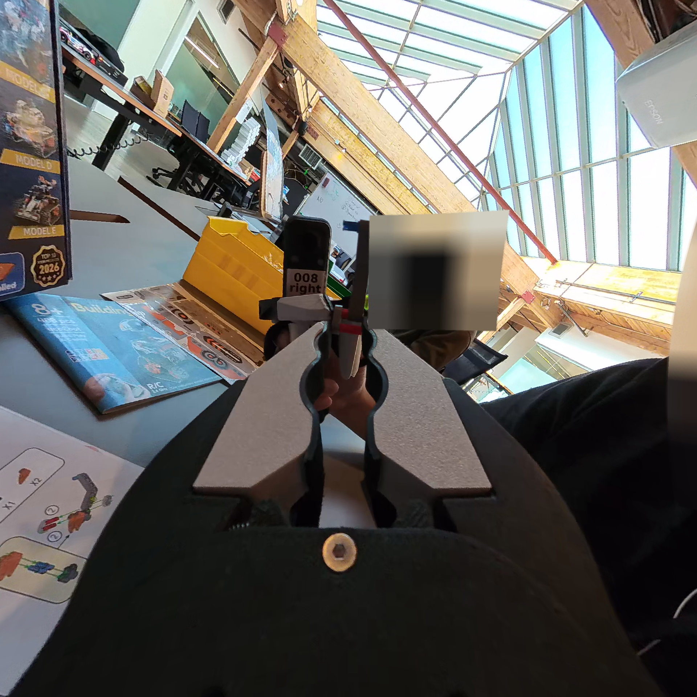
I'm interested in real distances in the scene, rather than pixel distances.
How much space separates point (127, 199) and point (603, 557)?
847 mm

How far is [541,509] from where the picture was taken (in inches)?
2.35

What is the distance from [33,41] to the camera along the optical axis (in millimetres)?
174

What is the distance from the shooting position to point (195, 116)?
4.131 metres

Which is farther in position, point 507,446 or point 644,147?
point 644,147

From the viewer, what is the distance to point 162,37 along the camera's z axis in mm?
4699

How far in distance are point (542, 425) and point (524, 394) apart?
0.061 meters

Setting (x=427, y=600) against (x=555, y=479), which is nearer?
(x=427, y=600)

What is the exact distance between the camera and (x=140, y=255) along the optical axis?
0.419 metres

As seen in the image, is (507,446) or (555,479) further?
(555,479)

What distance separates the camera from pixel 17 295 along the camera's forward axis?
0.653ft

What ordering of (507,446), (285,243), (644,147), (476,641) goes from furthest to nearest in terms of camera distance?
(644,147) > (285,243) > (507,446) > (476,641)

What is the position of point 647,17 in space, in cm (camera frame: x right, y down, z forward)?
(167.9, -185.4, 164.0)

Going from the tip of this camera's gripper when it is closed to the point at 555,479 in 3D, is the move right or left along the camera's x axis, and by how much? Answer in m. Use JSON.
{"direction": "right", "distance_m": 0.221}

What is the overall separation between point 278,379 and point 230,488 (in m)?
0.037

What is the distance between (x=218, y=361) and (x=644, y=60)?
2.677 metres

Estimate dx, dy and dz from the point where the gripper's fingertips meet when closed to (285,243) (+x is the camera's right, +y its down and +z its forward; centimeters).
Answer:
(-6.1, -8.9, 13.3)

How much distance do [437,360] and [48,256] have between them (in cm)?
100.2

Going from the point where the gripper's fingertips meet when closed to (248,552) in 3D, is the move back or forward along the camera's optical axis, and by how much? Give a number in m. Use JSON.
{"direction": "back", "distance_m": 0.103}

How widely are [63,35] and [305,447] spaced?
2.777 m

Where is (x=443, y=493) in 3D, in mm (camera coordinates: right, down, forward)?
(20, 31, 63)

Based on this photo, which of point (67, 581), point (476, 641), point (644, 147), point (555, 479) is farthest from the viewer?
point (644, 147)

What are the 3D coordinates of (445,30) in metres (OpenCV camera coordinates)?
(1.645, -5.364, 4.935)

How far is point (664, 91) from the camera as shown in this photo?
157.5 centimetres

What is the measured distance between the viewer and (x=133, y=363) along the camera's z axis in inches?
9.80

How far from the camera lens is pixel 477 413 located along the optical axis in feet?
0.269

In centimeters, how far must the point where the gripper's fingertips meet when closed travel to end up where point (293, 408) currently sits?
7.7
